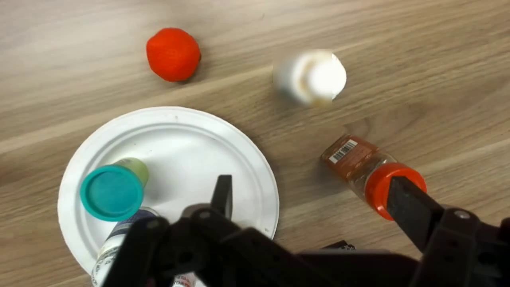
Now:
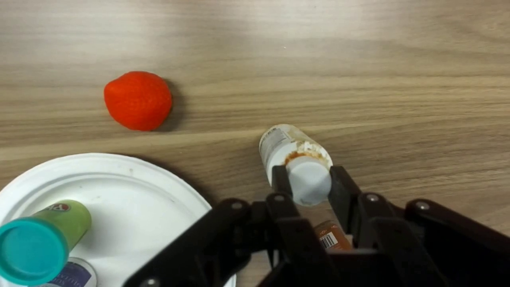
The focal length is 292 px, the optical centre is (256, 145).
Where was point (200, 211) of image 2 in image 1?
[241, 143]
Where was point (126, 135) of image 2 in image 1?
[163, 91]
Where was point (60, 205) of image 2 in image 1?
[123, 160]
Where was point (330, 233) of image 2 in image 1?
[349, 140]
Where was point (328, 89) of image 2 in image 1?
[325, 18]
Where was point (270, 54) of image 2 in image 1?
out of view
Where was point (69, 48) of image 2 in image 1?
[103, 24]
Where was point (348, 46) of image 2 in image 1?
out of view
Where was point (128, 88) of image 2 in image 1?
[165, 40]
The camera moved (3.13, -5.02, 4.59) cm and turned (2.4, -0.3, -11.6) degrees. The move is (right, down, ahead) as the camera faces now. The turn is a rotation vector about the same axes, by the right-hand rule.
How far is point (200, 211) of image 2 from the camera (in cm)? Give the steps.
Same point in image 1: (241, 143)
Lens distortion: small
With the camera's turn undone = (241, 143) rotated by (-2.4, 0.3, 11.6) degrees = (242, 152)
Shift in y = 152 - 211 = -59 px
Pixels from centre = 152 - 145 = 7 px
Depth = (focal length * move down - pixels from centre * move ahead) / shift = (292 * (-5.02) - 7 * 4.59) / (-59) = (-1465.84 - 32.13) / (-59) = -1497.97 / (-59) = 25.4 cm
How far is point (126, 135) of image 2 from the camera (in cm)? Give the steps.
Same point in image 1: (163, 91)
Lens distortion: small
With the camera's turn undone = (163, 91) rotated by (-2.4, 0.3, 11.6) degrees = (177, 86)
Shift in x = 177 - 126 = 51 px
Pixels from centre = 177 - 256 = -79 px
Depth = (focal length * move right - pixels from centre * move ahead) / shift = (292 * 3.13 - (-79) * 4.59) / 51 = (913.96 - (-362.61)) / 51 = 1276.57 / 51 = 25.0 cm
